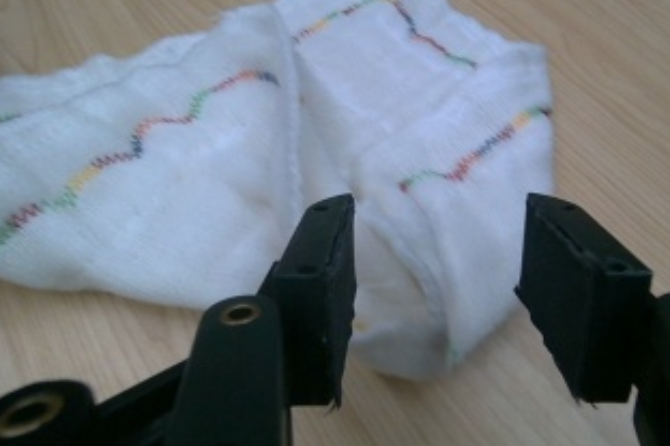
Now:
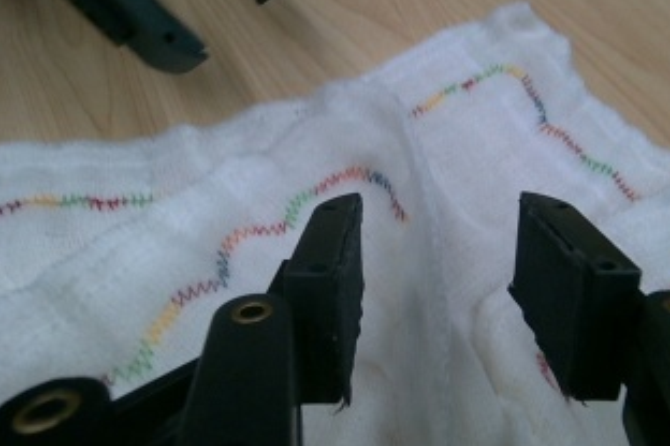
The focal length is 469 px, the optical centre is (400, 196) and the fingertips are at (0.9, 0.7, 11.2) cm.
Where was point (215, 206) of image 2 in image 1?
[127, 101]
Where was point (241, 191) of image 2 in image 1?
[149, 91]
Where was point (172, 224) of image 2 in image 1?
[89, 110]
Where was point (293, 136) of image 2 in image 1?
[194, 52]
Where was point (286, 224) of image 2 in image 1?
[191, 116]
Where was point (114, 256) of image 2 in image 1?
[38, 127]
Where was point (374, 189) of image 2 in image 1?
[265, 84]
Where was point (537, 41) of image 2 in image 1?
out of view
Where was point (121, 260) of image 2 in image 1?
[44, 131]
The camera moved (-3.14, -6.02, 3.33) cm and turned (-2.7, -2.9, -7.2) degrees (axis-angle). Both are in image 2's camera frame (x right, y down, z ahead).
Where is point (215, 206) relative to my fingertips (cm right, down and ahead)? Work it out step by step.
Same point in image 1: (127, 101)
Lens distortion: small
With the camera's turn undone = (127, 101) rotated by (2.7, 2.9, 7.2) degrees = (170, 49)
Shift in y = 49 - 206 = -157 px
Pixels from centre = 49 - 196 = -147 px
Depth = (focal length * move down - pixels from centre * move ahead) / shift = (469 * (-6.02) - (-147) * 3.33) / (-157) = (-2823.38 - (-489.51)) / (-157) = -2333.87 / (-157) = 14.9 cm
Right of the camera = (x - centre x) * depth / focal length = (215 - 400) * 14.9 / 469 = -5.9 cm
Down from the camera = (y - centre y) * depth / focal length = (206 - 196) * 14.9 / 469 = 0.3 cm
Offset = (right, down, depth) - fingertips = (-5.9, 0.3, 14.9) - (0.9, 0.7, 11.2) = (-6.8, -0.4, 3.7) cm
Between the fingers? no
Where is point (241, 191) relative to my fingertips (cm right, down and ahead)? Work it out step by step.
Same point in image 1: (149, 91)
Lens distortion: small
With the camera's turn undone = (149, 91) rotated by (2.7, 2.9, 7.2) degrees = (192, 41)
Shift in y = 41 - 191 = -150 px
Pixels from centre = 41 - 196 = -155 px
Depth = (focal length * move down - pixels from centre * move ahead) / shift = (469 * (-6.02) - (-155) * 3.33) / (-150) = (-2823.38 - (-516.15)) / (-150) = -2307.23 / (-150) = 15.4 cm
Right of the camera = (x - centre x) * depth / focal length = (241 - 400) * 15.4 / 469 = -5.2 cm
Down from the camera = (y - centre y) * depth / focal length = (191 - 196) * 15.4 / 469 = -0.2 cm
Offset = (right, down, depth) - fingertips = (-5.2, -0.2, 15.4) - (0.9, 0.7, 11.2) = (-6.1, -0.9, 4.2) cm
Between the fingers? no
